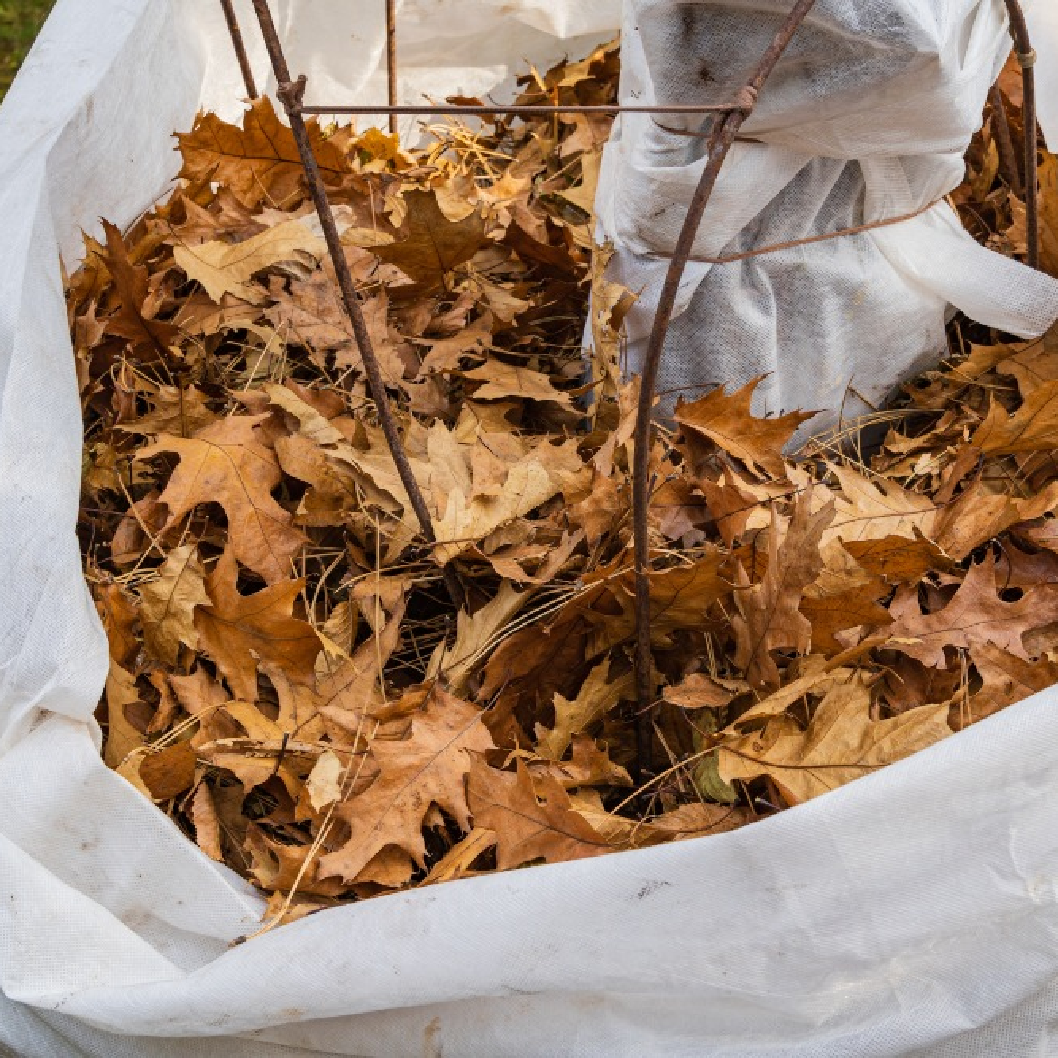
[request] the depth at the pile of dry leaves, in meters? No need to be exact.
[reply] around 1.4 metres
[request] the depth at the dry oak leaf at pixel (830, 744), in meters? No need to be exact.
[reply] around 1.2 metres
